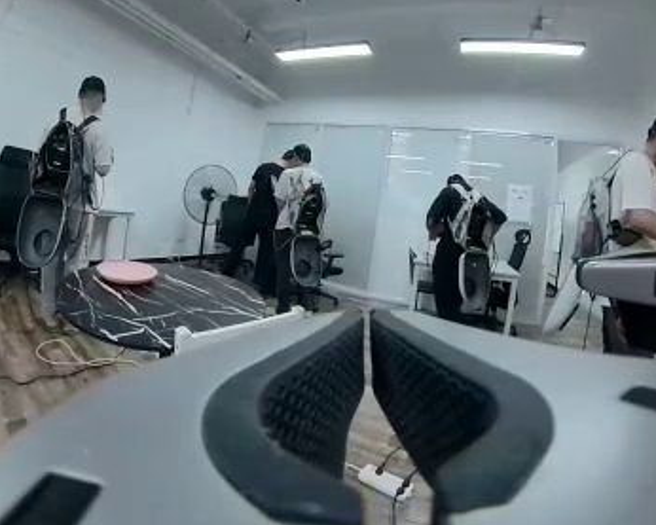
### Depth estimate for pixel (389, 196), please. A rough figure will do.
Approximately 3.6 m.

### Distance of the table at (164, 302) from the lens? A rough figure will do.
Approximately 1.0 m.

### Which is farther away in this picture, pixel (101, 230) or pixel (340, 148)?
Pixel (340, 148).

### Pixel (198, 116) nearer to the lens than pixel (114, 148)? (Y/N)
N.

### Work out how far pixel (535, 110) is from the camera's viewpoint. A rough figure will do.
Approximately 2.7 m.

### How far does the camera sit from pixel (116, 179)? A rough figure will do.
Approximately 2.8 m.

### Could you tell me how far apart pixel (389, 196) and the table at (164, 302) really are? A rough figure will do.
Approximately 3.1 m.

